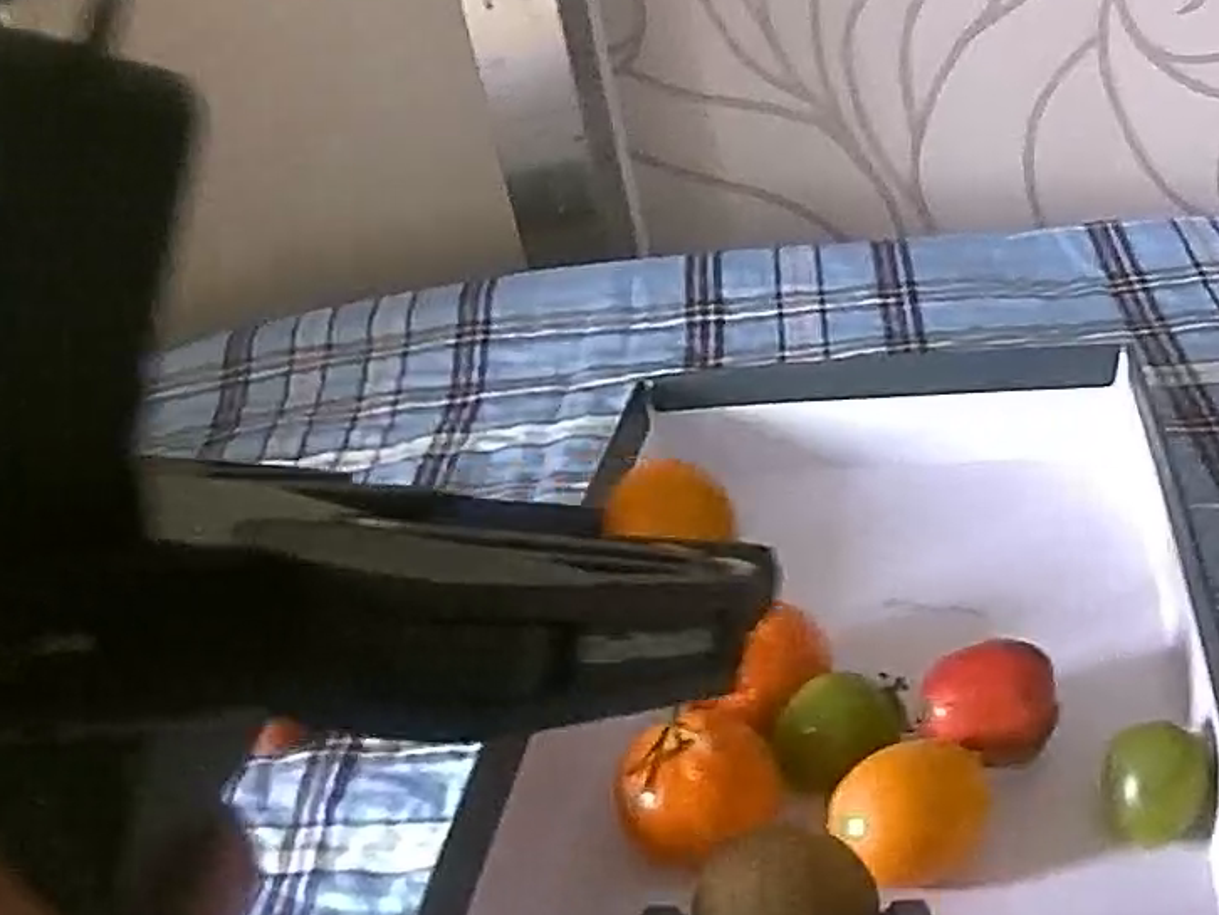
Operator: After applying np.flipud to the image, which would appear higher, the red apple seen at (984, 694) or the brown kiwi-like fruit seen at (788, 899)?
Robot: the brown kiwi-like fruit
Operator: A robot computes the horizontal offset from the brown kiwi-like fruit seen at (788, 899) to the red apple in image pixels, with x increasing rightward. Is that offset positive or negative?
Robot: positive
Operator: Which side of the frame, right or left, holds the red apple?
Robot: right
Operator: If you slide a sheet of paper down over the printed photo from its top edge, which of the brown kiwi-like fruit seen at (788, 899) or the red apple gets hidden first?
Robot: the red apple
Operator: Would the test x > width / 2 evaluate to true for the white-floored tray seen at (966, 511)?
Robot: yes
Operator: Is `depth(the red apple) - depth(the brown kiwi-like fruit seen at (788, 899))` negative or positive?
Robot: positive
